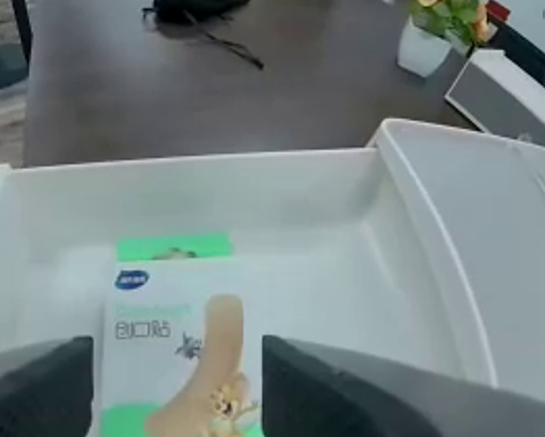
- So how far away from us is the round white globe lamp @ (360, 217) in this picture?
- I'd need a view that shows the round white globe lamp, and this one doesn't.
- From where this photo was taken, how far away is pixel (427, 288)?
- The depth is 168 millimeters.
